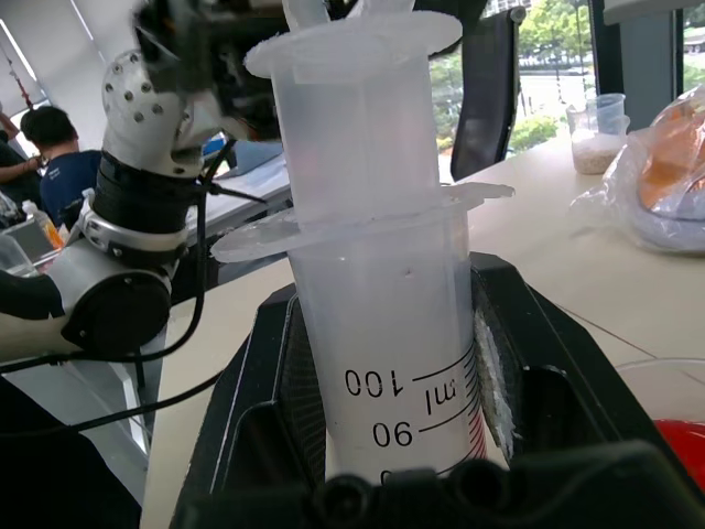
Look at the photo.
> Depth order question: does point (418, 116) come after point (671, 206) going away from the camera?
no
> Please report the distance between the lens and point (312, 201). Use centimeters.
7.5 centimeters
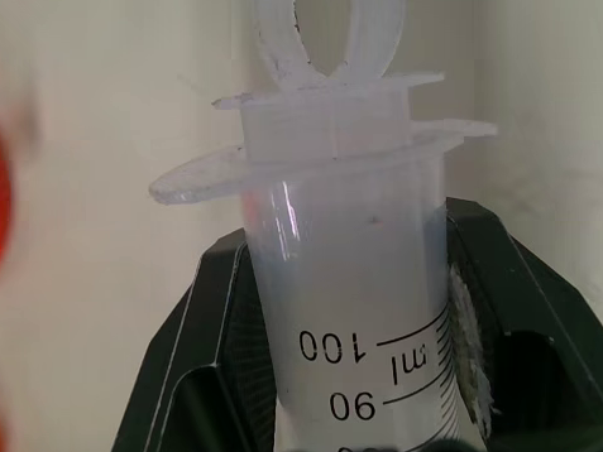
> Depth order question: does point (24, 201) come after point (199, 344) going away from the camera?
yes
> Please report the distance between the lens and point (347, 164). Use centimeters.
7.0 centimeters
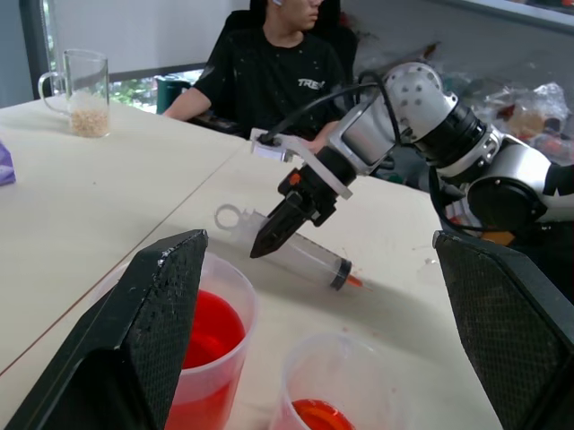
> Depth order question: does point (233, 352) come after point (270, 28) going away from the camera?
no
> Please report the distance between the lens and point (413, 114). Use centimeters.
32.8 centimeters
